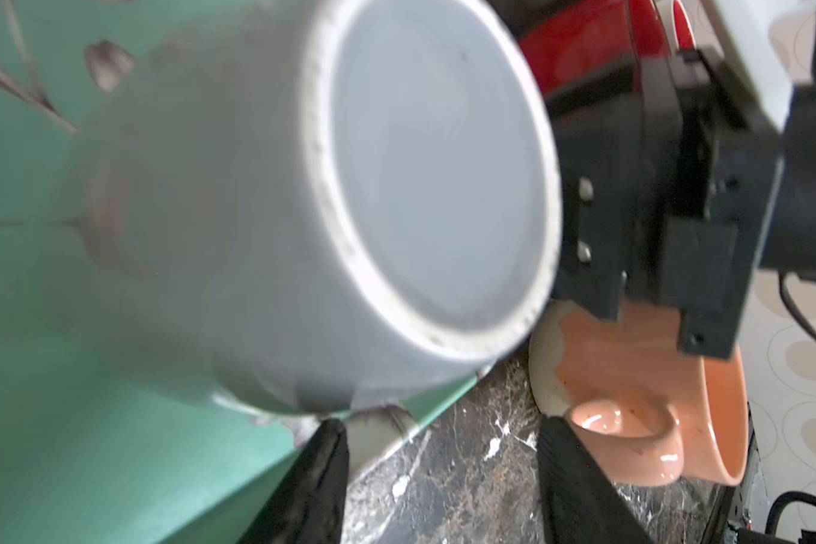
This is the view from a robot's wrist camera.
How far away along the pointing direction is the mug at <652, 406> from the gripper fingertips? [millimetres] Projected onto the approach axis, the distance from the fingertips to the mug at <652, 406> comes to 63mm.
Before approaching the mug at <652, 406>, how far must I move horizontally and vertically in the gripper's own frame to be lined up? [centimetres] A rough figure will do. The in-plane displacement from the gripper axis to the mug at <652, 406> amounts to 10cm to the right and 7cm down.
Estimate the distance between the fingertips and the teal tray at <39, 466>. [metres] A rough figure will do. The distance separating the teal tray at <39, 466> from the fingertips is 0.09m.
